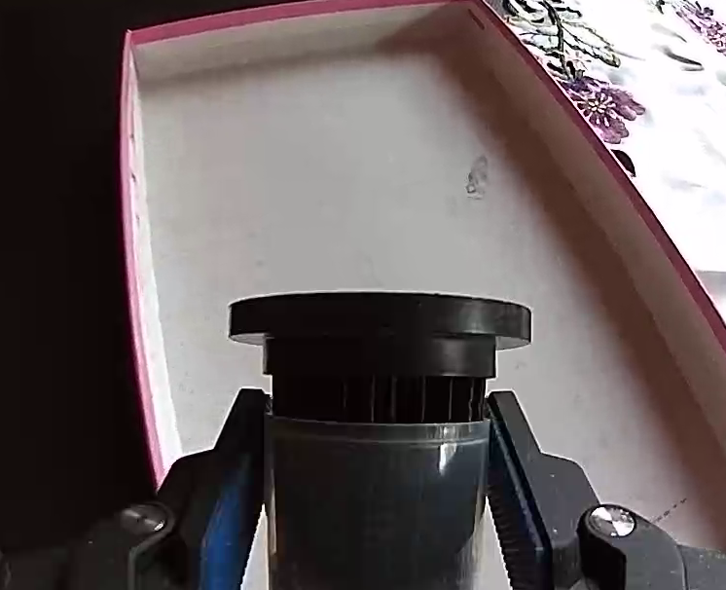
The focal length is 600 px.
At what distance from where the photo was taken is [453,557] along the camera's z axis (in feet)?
0.31

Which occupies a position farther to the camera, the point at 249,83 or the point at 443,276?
the point at 249,83

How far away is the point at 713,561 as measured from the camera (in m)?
0.07

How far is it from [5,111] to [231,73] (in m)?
0.13

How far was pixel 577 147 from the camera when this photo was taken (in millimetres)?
243

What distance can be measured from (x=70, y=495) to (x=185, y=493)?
11.5 centimetres

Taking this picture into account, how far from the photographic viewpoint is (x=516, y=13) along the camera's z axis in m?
0.34

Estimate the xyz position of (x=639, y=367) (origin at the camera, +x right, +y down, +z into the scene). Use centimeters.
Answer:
(10.4, 2.9, 20.8)

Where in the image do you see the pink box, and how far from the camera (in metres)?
(625, 193), 0.222 metres

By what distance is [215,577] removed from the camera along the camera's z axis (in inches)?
3.07

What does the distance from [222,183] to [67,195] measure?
7.4 cm

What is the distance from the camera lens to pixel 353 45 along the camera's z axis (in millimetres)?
294

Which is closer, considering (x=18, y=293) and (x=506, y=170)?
(x=18, y=293)

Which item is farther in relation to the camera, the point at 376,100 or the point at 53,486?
the point at 376,100

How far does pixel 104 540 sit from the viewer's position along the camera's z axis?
0.07m

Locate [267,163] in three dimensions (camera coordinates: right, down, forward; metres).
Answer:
(-0.041, -0.056, 0.250)

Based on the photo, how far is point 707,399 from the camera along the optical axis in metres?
0.20

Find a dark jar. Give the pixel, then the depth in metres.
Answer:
[377, 501], 0.092 metres

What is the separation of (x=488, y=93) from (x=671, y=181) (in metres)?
0.11
